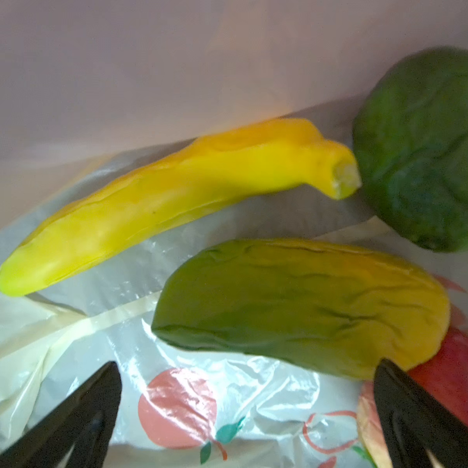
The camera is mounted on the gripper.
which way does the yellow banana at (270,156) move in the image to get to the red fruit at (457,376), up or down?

Down.

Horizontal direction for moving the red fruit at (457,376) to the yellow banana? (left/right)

Left.

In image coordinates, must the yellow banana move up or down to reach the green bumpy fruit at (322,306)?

Down.

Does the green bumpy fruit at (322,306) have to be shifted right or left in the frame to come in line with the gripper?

Left.

